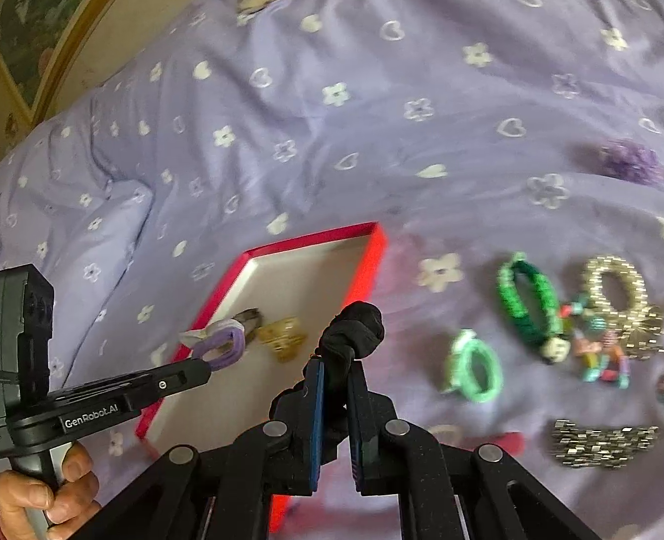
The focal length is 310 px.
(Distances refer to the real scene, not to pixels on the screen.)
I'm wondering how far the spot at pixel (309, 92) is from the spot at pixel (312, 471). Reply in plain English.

About 53.5 centimeters, straight-line.

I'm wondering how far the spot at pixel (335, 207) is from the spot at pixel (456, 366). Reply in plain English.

About 27.7 centimeters, straight-line.

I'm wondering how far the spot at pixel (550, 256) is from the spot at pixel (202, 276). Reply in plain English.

About 46.0 centimeters, straight-line.

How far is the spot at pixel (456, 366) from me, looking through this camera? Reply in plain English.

It's about 17.5 centimeters away.

